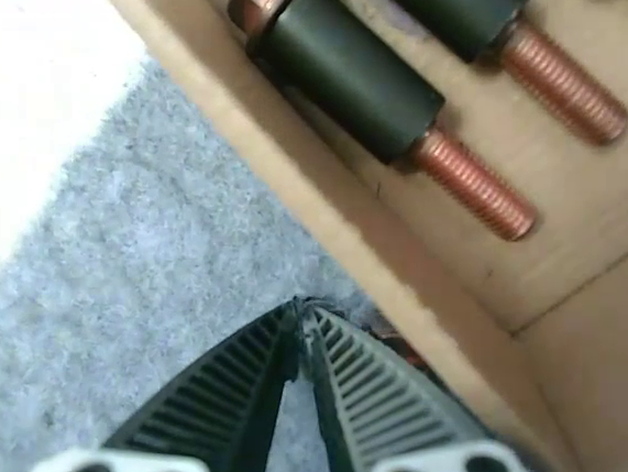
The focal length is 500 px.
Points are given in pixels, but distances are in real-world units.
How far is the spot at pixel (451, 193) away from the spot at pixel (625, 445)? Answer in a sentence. The spot at pixel (625, 445) lies at a distance from the spot at pixel (451, 193) of about 5.3 centimeters.
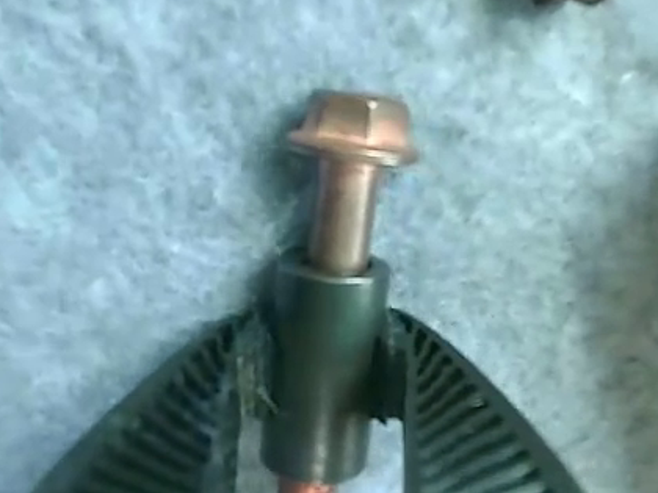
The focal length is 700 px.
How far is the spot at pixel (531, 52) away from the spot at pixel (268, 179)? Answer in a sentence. The spot at pixel (268, 179) lies at a distance from the spot at pixel (531, 52) of about 4.9 centimeters.
